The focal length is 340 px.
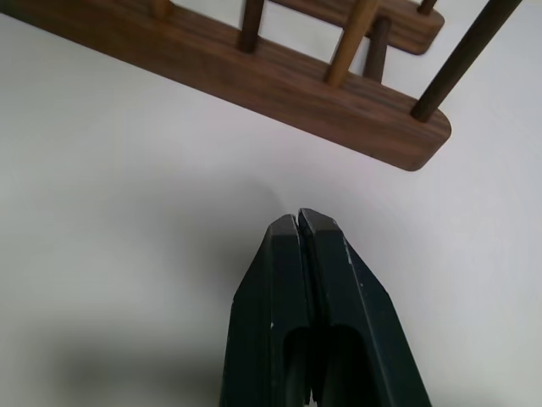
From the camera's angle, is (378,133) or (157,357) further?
(378,133)

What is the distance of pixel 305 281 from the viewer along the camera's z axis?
0.070 meters

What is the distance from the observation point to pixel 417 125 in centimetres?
14.4

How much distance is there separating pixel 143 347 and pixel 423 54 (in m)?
0.226

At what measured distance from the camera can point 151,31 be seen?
0.140 meters

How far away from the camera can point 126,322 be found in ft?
0.307

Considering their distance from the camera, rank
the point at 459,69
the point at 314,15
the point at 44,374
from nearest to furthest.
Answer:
the point at 44,374, the point at 459,69, the point at 314,15

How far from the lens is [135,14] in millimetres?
141

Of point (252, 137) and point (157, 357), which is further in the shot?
point (252, 137)

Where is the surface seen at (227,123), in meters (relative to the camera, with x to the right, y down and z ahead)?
(-0.017, -0.034, 0.142)

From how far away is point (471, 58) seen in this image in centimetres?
12.2

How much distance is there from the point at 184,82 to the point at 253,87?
0.107ft

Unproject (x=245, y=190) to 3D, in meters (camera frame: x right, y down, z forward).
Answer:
(-0.008, -0.005, 0.125)

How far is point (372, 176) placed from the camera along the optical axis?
5.58 inches

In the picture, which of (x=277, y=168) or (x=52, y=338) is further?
(x=277, y=168)

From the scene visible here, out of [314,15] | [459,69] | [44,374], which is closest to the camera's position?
[44,374]

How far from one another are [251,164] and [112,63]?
0.264 ft

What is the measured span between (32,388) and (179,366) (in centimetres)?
3.5

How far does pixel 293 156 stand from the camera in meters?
0.139

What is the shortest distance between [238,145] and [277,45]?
0.175 ft

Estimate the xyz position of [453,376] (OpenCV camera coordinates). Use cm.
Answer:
(5.8, 5.4, 10.3)

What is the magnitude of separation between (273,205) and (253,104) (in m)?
0.052

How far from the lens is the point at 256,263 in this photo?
7.3 centimetres
